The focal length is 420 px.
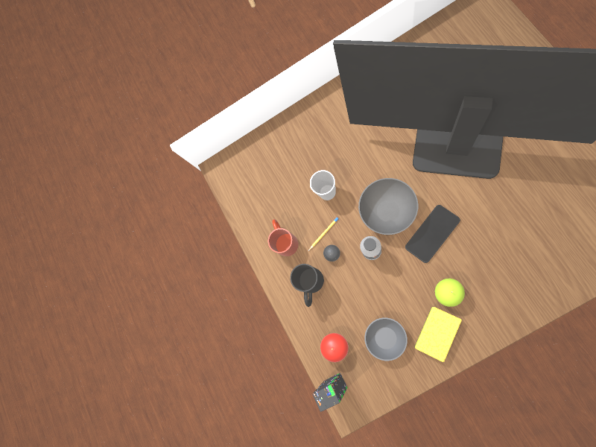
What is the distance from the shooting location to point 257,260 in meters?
1.178

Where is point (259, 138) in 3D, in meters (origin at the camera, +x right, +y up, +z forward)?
(-0.115, 0.254, 1.250)

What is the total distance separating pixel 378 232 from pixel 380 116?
0.944 ft

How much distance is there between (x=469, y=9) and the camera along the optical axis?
46.80 inches

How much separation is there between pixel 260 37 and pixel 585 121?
191.9 cm

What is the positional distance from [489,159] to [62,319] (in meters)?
2.286

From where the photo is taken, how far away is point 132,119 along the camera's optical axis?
246.1cm

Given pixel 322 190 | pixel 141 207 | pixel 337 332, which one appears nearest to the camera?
pixel 337 332

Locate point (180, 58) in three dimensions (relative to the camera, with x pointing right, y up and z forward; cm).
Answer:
(-69.8, 98.2, 247.3)

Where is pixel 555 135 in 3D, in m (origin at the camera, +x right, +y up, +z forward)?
(0.593, 0.203, 0.957)

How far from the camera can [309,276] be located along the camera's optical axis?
3.718ft

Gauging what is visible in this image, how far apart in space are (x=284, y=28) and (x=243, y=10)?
0.294m

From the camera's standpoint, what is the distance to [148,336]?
7.139 feet

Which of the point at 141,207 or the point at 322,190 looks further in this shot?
the point at 141,207

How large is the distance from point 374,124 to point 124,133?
6.112 ft

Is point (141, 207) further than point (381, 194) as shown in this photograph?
Yes

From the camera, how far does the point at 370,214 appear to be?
3.683 feet

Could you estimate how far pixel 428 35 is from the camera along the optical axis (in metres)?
1.200

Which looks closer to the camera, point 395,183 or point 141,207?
point 395,183

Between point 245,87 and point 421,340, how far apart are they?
1792mm

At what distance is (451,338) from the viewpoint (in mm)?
1007

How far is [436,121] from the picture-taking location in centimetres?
99.5

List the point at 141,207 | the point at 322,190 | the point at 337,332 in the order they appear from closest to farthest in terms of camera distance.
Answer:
the point at 337,332
the point at 322,190
the point at 141,207
